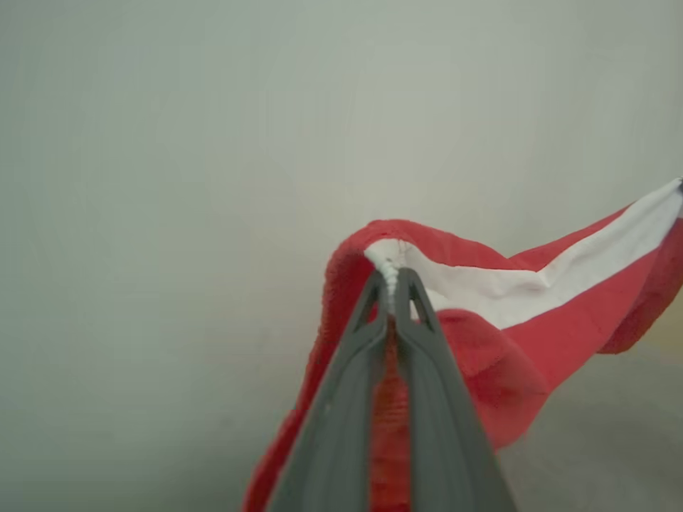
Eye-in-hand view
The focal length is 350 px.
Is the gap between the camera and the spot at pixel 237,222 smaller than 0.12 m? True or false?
False
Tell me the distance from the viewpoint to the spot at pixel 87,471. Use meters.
The camera is 0.284 m from the spot at pixel 87,471.
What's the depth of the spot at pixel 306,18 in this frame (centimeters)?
Around 23.1 cm.
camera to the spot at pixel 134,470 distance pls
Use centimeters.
Close to 30.7 cm.
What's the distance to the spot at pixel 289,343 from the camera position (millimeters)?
Roughly 341 mm from the viewpoint.
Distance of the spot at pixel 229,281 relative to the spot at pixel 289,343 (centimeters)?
I'd say 9.4 cm.
